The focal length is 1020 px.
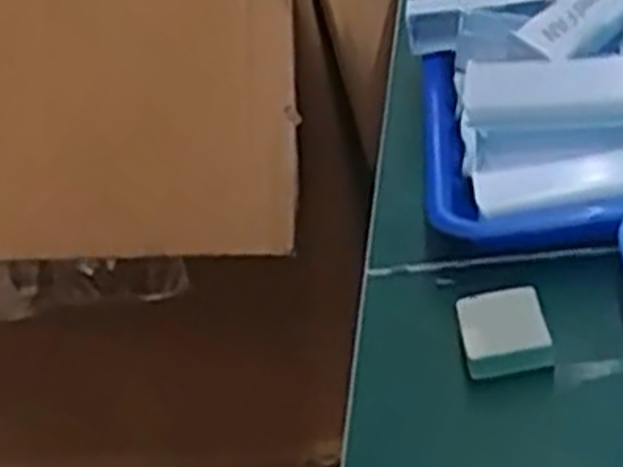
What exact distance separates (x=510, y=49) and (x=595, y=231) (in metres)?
0.119

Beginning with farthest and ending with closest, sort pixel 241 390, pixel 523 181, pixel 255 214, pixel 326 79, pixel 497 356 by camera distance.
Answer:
1. pixel 241 390
2. pixel 326 79
3. pixel 255 214
4. pixel 523 181
5. pixel 497 356

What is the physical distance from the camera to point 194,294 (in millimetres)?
848

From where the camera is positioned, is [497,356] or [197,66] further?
[197,66]

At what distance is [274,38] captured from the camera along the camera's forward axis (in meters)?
0.602

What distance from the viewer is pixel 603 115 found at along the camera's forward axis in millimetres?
507

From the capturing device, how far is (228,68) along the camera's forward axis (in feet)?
1.982

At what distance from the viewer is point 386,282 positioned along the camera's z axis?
20.01 inches

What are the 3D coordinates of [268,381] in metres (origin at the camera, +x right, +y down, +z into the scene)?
(-0.034, 0.121, 0.845)

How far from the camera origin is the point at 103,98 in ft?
2.039

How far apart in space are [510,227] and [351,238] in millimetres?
272

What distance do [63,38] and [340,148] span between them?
18.2cm

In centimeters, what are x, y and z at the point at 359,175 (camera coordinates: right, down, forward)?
(3.3, -3.9, 69.9)

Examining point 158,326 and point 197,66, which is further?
point 158,326

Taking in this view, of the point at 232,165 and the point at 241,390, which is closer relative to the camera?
the point at 232,165

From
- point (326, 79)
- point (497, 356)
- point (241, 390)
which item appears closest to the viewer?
point (497, 356)

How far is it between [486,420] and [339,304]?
1.232 ft

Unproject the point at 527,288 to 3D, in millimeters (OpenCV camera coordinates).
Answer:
(97, 24, 450)

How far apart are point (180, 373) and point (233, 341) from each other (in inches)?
2.39

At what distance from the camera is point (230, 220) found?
1.931ft

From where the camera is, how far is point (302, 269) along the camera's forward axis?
0.791 metres

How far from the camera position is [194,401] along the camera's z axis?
879 millimetres

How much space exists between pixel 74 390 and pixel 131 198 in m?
0.343
